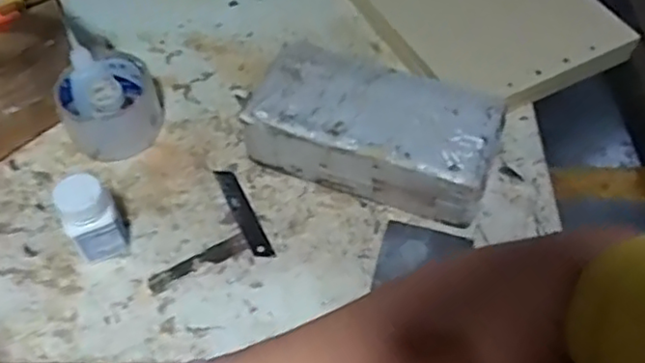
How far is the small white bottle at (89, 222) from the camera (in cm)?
50.9
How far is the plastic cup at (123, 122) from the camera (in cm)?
58.5
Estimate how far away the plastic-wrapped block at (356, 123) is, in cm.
56.4
